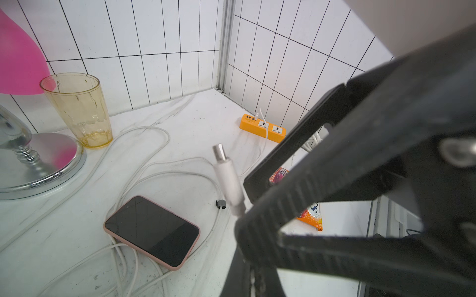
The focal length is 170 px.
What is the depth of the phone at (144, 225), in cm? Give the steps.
Real size ≈ 14.2 cm
Edge pixels: (118, 210), (190, 252)
Apparent size = √((190 − 118)² + (252 − 210)²) = 83 px
Distance from the camera = focal length × real size / apparent size = 170 × 14.2 / 83 = 29.1 cm
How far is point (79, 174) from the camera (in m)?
0.329
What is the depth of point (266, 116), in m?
0.674
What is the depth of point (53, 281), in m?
0.225
